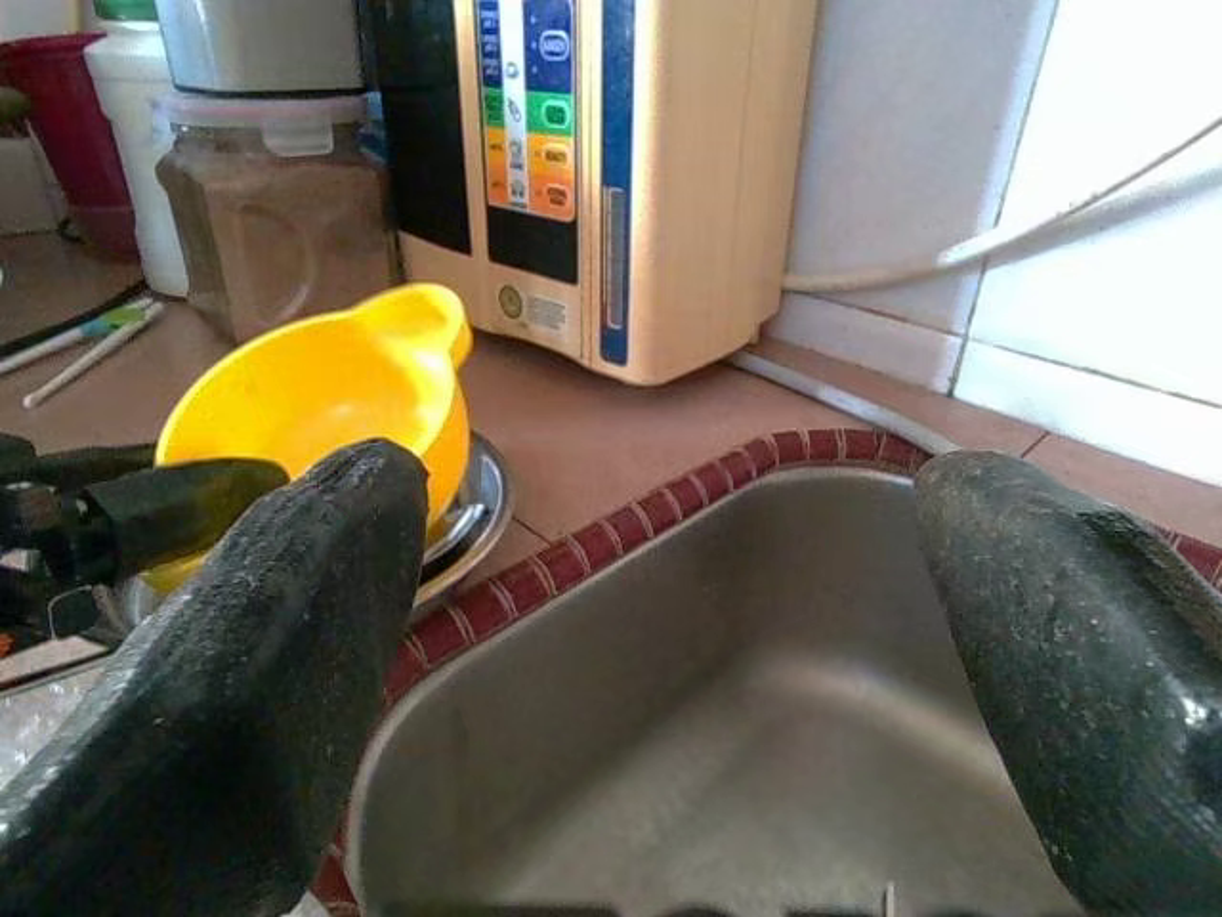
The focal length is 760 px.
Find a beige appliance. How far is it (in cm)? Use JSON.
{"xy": [592, 153], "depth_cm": 35.4}
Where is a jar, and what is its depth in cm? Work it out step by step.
Location: (277, 195)
Endpoints: (176, 225), (383, 173)
Size in the image = sqrt((383 - 176)^2 + (225 - 173)^2) = 213 px
Actual size ≈ 13.0 cm
Distance from the camera = focal length * actual size / size in the image = 760 * 13.0 / 213 = 46.4 cm
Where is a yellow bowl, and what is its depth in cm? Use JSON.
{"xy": [325, 383], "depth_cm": 30.3}
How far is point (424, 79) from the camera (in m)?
0.418
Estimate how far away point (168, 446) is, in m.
0.258
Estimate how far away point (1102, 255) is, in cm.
36.1
